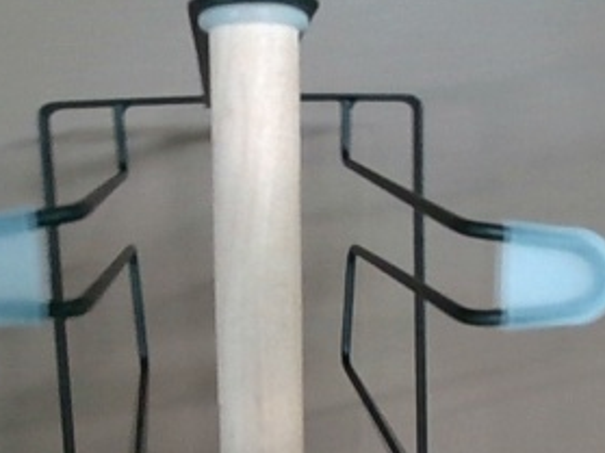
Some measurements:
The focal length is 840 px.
Looking at this photo, what's the depth of the rod at column 254, row 261? Use inches. Use a full sentence.

The camera depth at the rod at column 254, row 261 is 5 inches.

What's the distance from my viewpoint to point column 46, row 332? Use inches. Use a full sentence.

The distance from the camera to point column 46, row 332 comes out to 14 inches.

Between point column 504, row 443 and the rod at column 254, row 261, what's the distance? Use inches. Use a full sentence.

The 3D distance between point column 504, row 443 and the rod at column 254, row 261 comes to 12 inches.

Point column 111, row 24 — depth? Use inches. Use a full sentence.

Point column 111, row 24 lies at roughly 14 inches from the camera.

Pick the farther one: point column 92, row 380 or point column 265, row 204. Use a full sentence.

Seen from the camera, of point column 92, row 380 and point column 265, row 204 the further one is point column 92, row 380.

